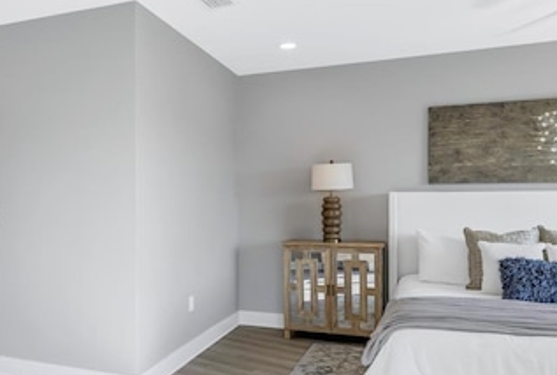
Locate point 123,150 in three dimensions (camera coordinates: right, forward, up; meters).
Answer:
(-1.03, 3.22, 0.24)

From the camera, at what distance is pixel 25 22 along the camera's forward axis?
3450 mm

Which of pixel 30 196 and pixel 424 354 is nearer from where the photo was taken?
pixel 424 354

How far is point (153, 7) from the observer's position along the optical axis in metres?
3.39

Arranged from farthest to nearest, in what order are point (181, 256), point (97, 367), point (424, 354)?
point (181, 256)
point (97, 367)
point (424, 354)

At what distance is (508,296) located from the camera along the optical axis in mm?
3520

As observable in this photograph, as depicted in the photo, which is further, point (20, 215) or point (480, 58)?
point (480, 58)

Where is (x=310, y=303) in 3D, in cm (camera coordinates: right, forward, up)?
(26, 463, -107)

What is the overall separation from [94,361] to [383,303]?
2.70 meters

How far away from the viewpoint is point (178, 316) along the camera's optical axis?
12.4 ft

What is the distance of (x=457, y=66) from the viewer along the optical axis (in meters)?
4.83

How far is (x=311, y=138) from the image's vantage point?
16.8 ft

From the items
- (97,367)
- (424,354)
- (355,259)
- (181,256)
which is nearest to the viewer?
(424,354)

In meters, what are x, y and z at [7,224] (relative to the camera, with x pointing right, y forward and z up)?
(-1.98, 3.41, -0.27)

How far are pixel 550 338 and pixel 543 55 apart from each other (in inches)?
115

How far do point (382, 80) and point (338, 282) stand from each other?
6.31 feet

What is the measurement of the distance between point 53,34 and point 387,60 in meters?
2.99

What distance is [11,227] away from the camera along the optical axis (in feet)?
11.2

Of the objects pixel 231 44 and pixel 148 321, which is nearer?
pixel 148 321

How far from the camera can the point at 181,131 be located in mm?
3947

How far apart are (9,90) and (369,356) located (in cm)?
301

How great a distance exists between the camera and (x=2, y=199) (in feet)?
11.2

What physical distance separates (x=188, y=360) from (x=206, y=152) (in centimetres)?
179
